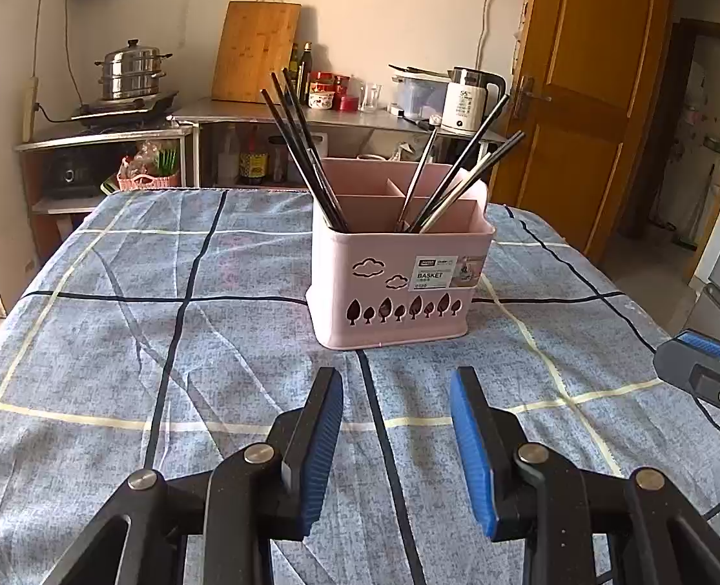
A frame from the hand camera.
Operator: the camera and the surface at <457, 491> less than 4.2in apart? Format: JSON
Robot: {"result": false}
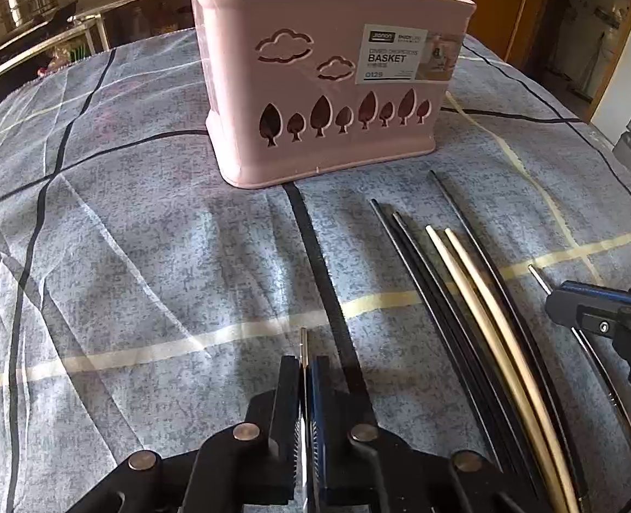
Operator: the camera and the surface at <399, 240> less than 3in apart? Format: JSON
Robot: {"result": false}
